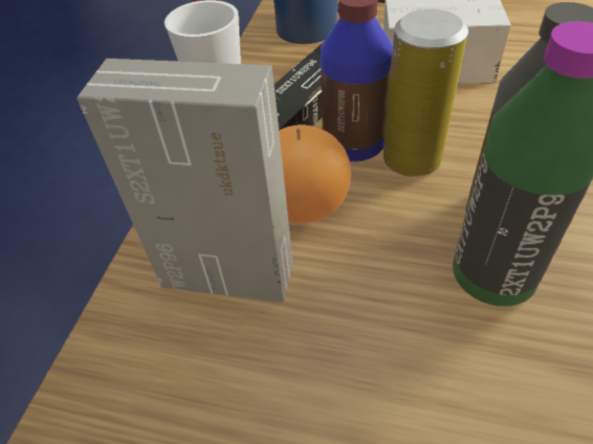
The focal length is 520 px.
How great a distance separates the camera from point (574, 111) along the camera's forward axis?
25.9 cm

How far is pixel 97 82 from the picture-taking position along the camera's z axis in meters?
0.274

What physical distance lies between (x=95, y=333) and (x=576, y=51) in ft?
1.140

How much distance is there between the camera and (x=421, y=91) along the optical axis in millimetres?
392

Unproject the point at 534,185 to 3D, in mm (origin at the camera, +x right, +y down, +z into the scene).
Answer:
(131, -20, 284)

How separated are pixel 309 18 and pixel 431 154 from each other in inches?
10.30

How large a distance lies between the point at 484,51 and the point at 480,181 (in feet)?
0.866

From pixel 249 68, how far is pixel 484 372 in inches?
9.54

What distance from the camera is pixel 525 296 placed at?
0.366m

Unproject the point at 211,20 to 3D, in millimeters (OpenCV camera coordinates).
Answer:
(-82, -193, 492)

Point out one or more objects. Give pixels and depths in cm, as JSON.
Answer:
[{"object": "bottle", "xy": [356, 76], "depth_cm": 41.3}, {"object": "can", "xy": [422, 89], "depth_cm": 39.0}]

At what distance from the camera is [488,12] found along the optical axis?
519 millimetres

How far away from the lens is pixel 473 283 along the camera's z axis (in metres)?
0.368

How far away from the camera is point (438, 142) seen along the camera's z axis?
0.434m

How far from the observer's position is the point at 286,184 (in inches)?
15.11
